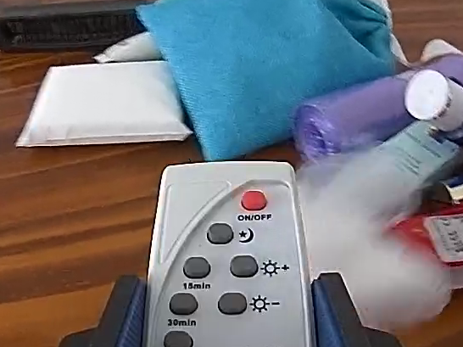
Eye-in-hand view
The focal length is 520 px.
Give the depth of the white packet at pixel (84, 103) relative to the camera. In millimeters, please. 246 millimeters
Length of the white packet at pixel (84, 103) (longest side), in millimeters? 73 millimeters
